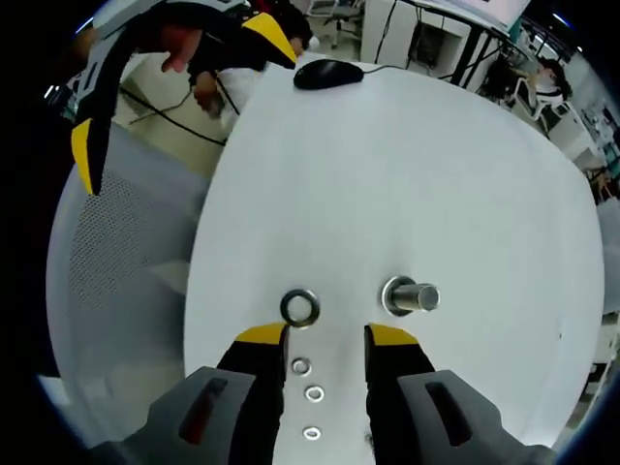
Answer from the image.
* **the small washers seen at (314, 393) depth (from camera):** 0.15 m
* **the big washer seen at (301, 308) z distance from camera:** 0.18 m
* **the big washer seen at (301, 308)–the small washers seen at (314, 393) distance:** 0.09 m
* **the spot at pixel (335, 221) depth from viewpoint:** 0.19 m
